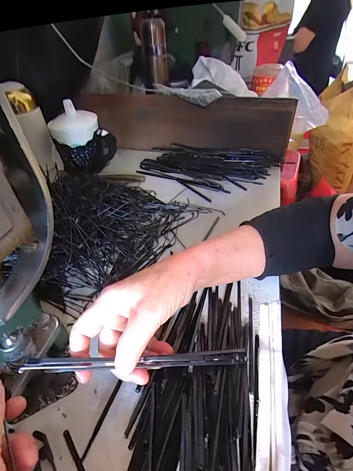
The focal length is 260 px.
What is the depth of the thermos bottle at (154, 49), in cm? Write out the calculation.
Edge pixels: (151, 18), (158, 84)
True size ~ 15.4 cm
Apparent size = sqrt((158 - 151)**2 + (84 - 18)**2) = 66 px
Depth = focal length * true size / apparent size = 260 * 15.4 / 66 = 60.7 cm
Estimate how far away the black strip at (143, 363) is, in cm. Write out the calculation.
Edge pixels: (18, 368), (246, 356)
True size ~ 19.4 cm
Apparent size = sqrt((246 - 18)**2 + (368 - 356)**2) = 228 px
Depth = focal length * true size / apparent size = 260 * 19.4 / 228 = 22.1 cm
